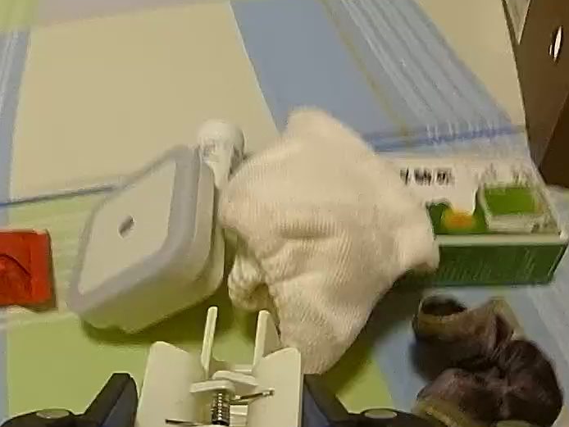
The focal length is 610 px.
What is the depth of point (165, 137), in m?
0.329
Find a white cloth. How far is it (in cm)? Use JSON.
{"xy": [319, 226], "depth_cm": 20.1}
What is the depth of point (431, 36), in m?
0.401
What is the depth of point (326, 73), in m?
0.369
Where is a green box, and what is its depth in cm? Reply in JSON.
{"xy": [489, 233], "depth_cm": 24.4}
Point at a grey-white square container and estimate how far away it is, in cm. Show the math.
Pixel: (147, 242)
Opposite edges: (66, 305), (219, 203)
Size in pixels = √((219 - 66)² + (305 - 203)²) = 184 px
Real size ≈ 7.3 cm
Depth = focal length · real size / size in pixels = 610 · 7.3 / 184 = 24.2 cm
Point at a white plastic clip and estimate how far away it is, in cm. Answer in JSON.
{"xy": [219, 413], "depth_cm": 14.9}
